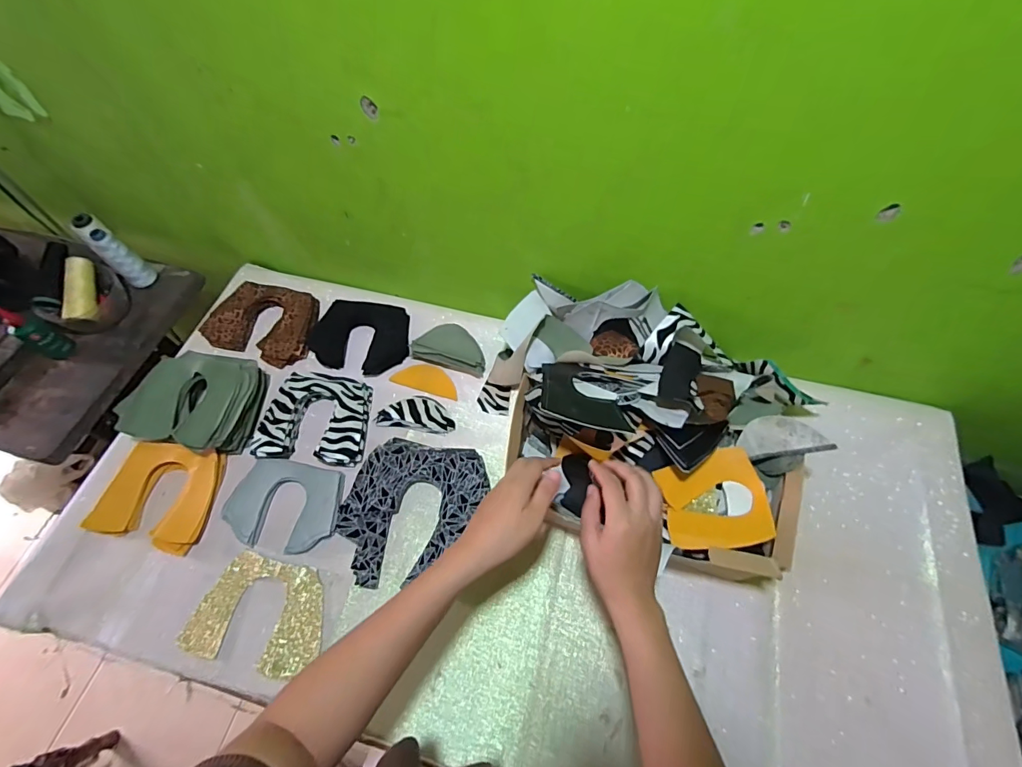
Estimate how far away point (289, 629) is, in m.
0.560
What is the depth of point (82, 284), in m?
0.736
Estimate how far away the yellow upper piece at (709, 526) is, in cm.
54.0
